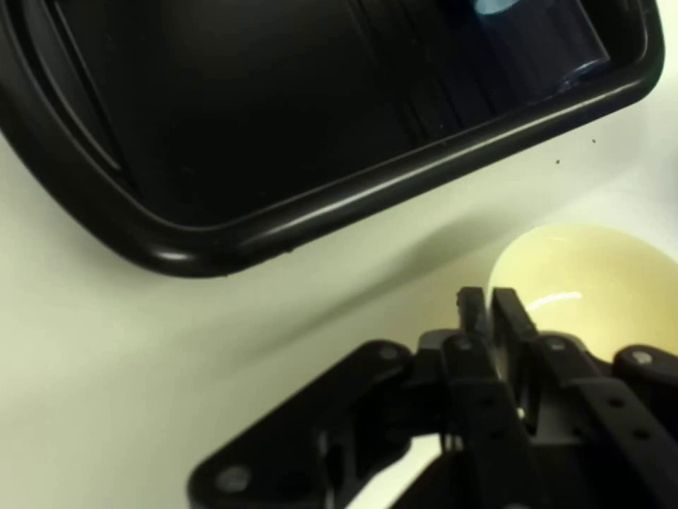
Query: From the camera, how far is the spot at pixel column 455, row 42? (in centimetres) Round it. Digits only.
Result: 22
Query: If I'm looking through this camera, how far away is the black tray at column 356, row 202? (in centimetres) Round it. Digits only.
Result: 17
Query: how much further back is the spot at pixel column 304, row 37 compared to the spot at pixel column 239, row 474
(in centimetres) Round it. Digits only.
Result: 12
